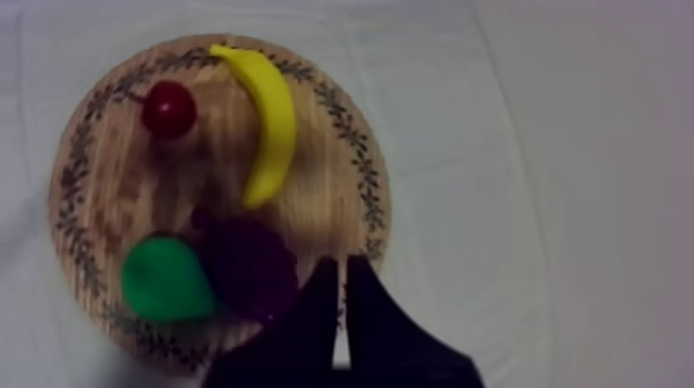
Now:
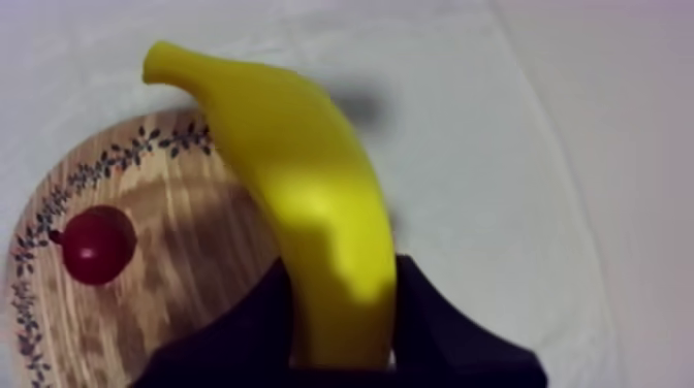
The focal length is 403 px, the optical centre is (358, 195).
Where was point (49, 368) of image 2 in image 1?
[82, 202]
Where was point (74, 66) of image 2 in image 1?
out of view
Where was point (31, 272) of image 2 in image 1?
[98, 119]
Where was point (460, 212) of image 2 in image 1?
[433, 167]
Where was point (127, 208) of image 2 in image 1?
[197, 94]
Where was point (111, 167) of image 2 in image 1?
[193, 61]
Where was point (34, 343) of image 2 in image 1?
[78, 177]
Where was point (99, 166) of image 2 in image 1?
[184, 58]
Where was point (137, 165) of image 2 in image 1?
[213, 66]
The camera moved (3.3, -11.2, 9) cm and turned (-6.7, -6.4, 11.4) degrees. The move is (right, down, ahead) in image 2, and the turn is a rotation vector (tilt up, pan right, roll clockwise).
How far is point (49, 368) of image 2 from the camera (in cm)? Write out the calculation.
In image 1: (82, 202)
Lens distortion: too large to triangulate
Depth ≈ 20.9 cm
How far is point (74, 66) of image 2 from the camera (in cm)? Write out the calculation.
In image 1: out of view, so can't triangulate
Depth ≈ 23.7 cm
